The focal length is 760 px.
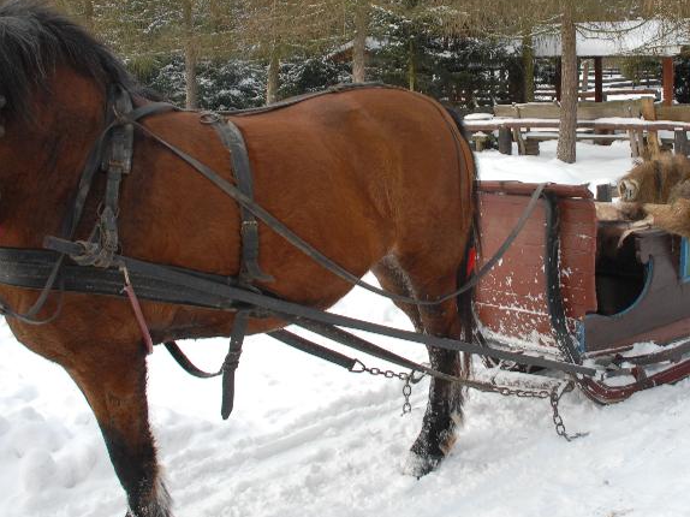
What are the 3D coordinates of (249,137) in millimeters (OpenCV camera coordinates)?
(-375, -484, 3066)

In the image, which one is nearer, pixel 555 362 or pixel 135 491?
pixel 135 491

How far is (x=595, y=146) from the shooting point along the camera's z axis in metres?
15.6

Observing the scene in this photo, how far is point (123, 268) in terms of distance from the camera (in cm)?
264

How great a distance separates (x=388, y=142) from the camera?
136 inches

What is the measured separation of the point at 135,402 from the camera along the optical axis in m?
2.88

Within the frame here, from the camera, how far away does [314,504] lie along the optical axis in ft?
11.2

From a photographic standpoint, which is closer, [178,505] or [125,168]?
[125,168]

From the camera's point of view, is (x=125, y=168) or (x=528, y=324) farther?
(x=528, y=324)

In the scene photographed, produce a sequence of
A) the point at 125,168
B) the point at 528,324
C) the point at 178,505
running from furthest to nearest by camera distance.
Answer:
the point at 528,324
the point at 178,505
the point at 125,168

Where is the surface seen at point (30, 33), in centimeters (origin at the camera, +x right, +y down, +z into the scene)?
(-102, -74, 258)

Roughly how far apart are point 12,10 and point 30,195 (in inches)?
25.4

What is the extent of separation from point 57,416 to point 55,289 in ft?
6.16

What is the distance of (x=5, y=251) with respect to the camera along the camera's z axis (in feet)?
8.64

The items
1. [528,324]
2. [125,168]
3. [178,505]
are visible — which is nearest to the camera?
[125,168]

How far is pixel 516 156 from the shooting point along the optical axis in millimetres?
13321

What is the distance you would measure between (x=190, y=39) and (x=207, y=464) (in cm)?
1260

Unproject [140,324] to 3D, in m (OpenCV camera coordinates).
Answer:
(-0.69, 0.22, 2.74)

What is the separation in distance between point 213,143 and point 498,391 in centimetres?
174

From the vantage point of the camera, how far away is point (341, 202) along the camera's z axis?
318 centimetres

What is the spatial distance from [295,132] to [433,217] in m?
0.83

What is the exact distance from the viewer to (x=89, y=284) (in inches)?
104

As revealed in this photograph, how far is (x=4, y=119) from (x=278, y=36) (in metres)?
11.0
